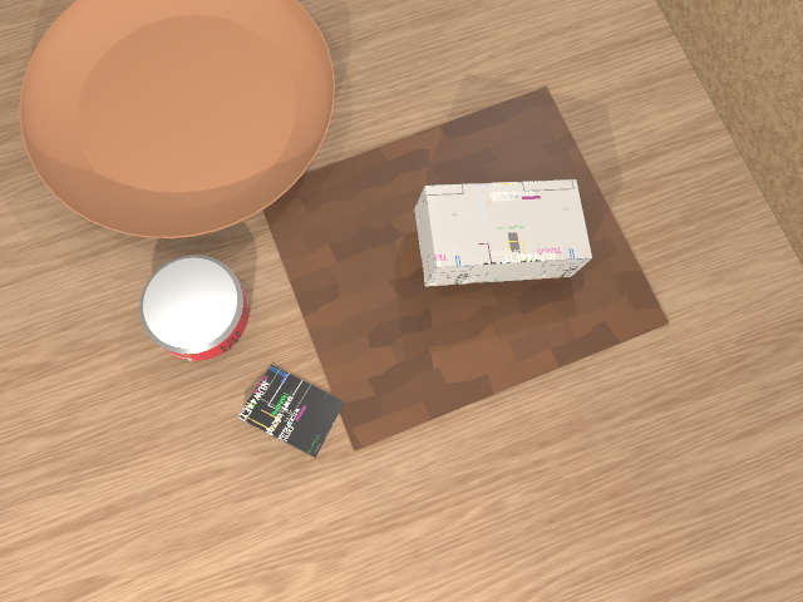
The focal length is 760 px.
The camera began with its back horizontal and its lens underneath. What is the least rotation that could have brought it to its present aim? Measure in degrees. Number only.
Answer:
16
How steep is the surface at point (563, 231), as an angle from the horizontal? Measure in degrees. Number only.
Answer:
10
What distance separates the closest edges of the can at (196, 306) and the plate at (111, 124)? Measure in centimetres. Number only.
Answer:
1.6
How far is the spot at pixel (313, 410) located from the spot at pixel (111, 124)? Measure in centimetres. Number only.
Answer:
32.8
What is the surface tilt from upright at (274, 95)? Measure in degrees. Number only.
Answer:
90
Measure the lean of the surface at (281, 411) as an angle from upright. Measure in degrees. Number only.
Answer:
72
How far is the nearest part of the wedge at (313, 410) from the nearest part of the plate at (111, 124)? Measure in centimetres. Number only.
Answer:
12.2
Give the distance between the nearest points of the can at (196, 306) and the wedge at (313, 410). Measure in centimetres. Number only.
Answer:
3.5
